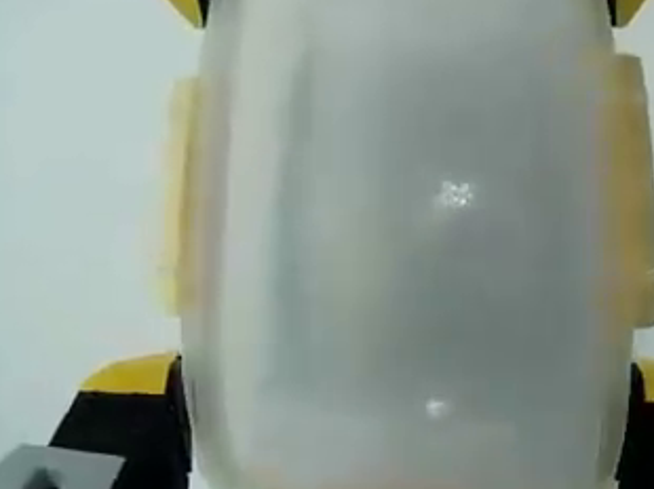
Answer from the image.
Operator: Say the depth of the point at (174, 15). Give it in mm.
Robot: 203 millimeters
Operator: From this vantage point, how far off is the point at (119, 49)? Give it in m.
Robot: 0.215 meters
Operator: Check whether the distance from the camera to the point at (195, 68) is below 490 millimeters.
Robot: yes
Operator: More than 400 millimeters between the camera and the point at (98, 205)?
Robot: no
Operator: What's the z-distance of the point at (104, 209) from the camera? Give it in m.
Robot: 0.212 meters
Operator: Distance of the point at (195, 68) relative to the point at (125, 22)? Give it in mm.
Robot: 69 millimeters
